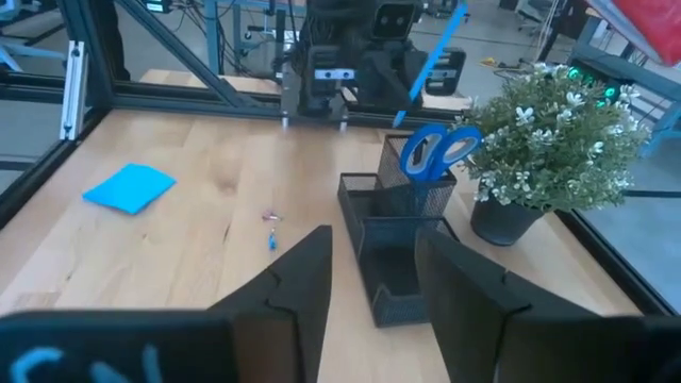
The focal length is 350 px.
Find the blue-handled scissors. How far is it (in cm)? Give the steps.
Position in the image: (438, 159)
Endpoints: (404, 173), (462, 127)
Size in the image = sqrt((462 - 404)^2 + (173 - 127)^2) = 74 px
Real size: about 7.1 cm
Distance = focal length * real size / size in the image = 350 * 7.1 / 74 = 33.6 cm
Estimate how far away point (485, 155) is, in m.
0.373
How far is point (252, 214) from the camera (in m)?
0.446
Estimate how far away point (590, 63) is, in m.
2.965
